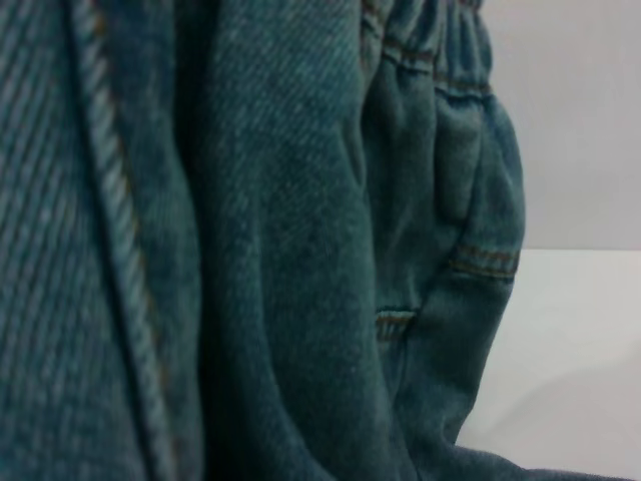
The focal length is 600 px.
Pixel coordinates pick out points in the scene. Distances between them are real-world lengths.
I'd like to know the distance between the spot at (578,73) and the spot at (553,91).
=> About 1.5 centimetres.
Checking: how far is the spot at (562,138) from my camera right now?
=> About 33.2 centimetres.
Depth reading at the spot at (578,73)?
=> About 30.5 centimetres.
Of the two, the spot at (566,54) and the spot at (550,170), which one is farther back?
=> The spot at (550,170).
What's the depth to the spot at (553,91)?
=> About 31.6 centimetres.
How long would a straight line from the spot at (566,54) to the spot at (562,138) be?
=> About 4.9 centimetres.
